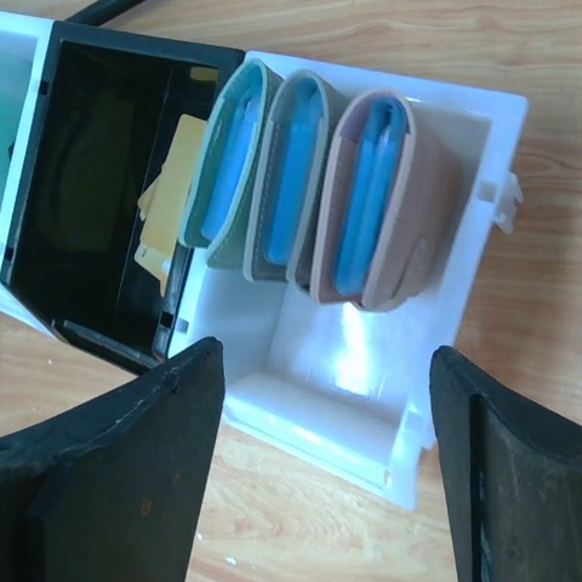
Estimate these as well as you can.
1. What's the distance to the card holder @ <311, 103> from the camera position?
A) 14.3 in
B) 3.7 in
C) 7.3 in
C
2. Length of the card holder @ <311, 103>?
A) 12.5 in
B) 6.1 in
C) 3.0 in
C
